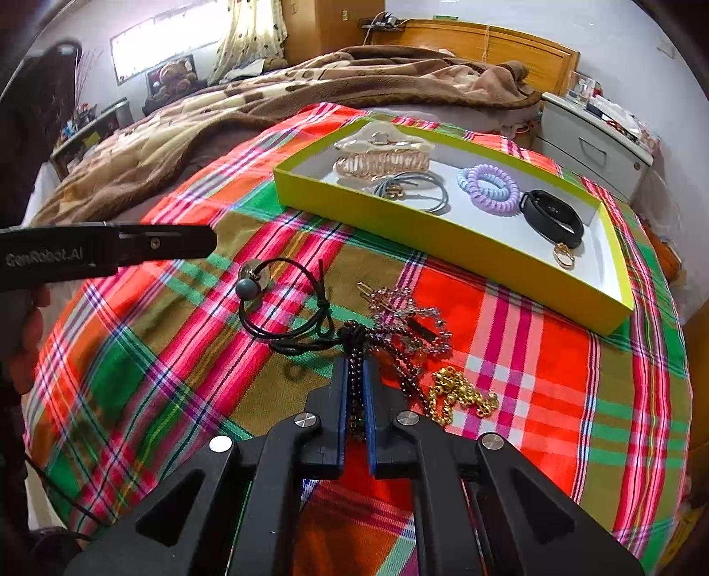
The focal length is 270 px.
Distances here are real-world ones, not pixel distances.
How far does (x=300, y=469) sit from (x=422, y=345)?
0.297 feet

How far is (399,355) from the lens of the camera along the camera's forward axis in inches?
5.14

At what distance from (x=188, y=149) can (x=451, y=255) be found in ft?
1.548

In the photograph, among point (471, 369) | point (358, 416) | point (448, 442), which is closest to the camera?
point (448, 442)

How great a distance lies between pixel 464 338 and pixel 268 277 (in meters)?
0.121

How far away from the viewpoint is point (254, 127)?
40.6 cm

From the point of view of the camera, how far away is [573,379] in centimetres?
11.5

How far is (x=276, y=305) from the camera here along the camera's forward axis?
0.508 ft

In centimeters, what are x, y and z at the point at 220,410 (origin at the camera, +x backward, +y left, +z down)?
(-11.6, 6.5, 5.6)

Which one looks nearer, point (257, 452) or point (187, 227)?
point (257, 452)

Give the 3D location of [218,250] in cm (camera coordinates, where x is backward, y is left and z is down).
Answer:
(-18.3, 10.0, -3.5)

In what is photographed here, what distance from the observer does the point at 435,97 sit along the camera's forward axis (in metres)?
0.471

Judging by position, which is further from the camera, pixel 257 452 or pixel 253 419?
pixel 253 419

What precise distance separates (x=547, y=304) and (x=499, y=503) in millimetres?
141

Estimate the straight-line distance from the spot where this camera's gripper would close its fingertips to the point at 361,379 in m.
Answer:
0.023

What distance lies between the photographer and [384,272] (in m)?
0.162

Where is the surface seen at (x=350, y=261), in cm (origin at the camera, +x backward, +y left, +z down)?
(-16.9, 0.1, -2.3)

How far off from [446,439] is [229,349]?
11.9cm

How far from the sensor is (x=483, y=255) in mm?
145

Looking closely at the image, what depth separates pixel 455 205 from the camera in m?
0.202

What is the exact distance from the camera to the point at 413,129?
24.4cm

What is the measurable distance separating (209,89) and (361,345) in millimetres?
1586

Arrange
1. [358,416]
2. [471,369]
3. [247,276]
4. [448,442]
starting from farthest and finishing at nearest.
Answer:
[247,276] > [471,369] > [358,416] > [448,442]

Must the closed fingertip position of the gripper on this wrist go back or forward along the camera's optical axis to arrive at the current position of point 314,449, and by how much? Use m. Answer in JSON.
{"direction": "back", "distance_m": 0.062}

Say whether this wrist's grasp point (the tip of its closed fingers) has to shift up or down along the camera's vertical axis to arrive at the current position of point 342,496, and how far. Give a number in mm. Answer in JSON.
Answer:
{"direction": "down", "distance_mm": 46}

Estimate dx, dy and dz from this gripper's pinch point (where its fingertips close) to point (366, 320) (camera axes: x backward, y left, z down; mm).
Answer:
(-16, -6, -24)

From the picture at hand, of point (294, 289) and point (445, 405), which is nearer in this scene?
point (445, 405)
